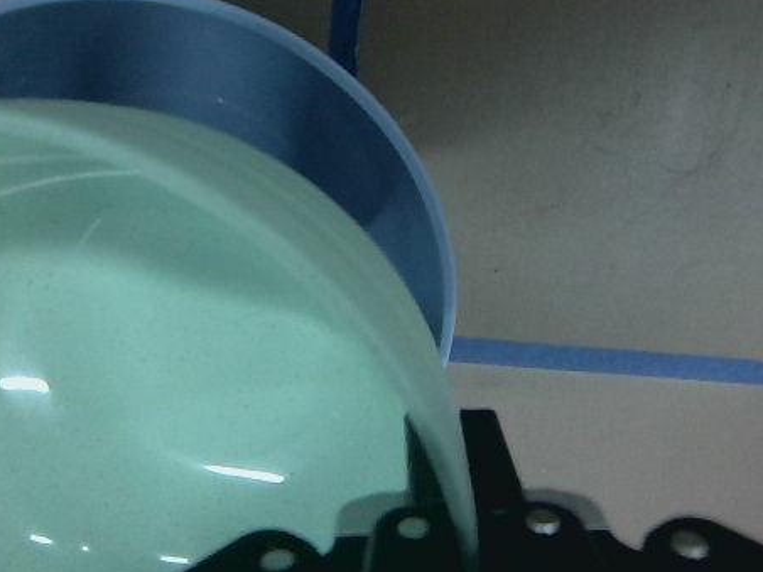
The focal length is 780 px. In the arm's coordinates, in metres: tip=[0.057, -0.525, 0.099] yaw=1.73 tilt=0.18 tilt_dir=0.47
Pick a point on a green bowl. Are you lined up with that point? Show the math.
Green bowl: at (134, 351)
Spot straight below the gripper: (411, 260)
Offset right in the image ≈ -0.073 m
Offset up in the image ≈ 0.009 m (measured parallel to the ground, though from here the point appears below the landing spot)
Image right, in the arm's axes = (cos(yaw), sin(yaw)) = (cos(1.73), sin(1.73)) = (-0.159, 0.987)
Image up, in the arm's axes = (-sin(yaw), cos(yaw)) = (-0.987, -0.159)
Move = offset right × image right + offset up × image up = -0.073 × (-0.159, 0.987) + 0.009 × (-0.987, -0.159) = (0.003, -0.073) m
New position = tip + move = (0.057, -0.525) + (0.003, -0.073) = (0.060, -0.598) m
Length of the move = √(0.003² + (-0.073)²) = 0.073 m
Lined up (within 0.02 m)? 0.073 ≥ 0.02, so no
